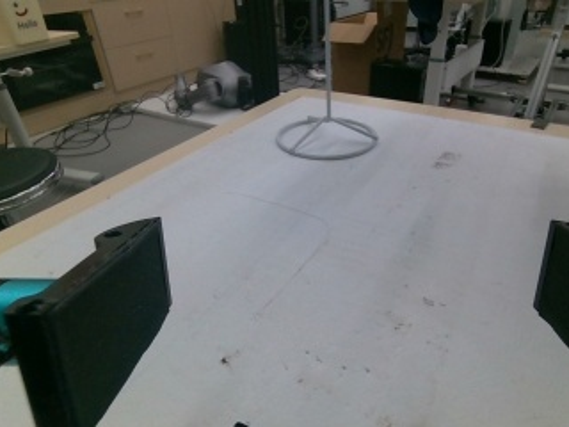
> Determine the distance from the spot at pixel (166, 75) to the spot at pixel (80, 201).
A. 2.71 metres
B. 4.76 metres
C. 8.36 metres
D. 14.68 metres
A
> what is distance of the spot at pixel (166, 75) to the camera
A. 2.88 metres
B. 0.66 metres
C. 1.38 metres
A
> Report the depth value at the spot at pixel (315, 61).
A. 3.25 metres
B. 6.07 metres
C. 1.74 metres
A
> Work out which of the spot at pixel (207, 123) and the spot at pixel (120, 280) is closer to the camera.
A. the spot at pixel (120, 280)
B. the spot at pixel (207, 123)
A
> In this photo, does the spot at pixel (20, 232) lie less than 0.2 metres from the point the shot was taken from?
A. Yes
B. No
B
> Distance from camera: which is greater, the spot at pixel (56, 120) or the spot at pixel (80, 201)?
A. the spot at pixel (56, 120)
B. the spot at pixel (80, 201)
A
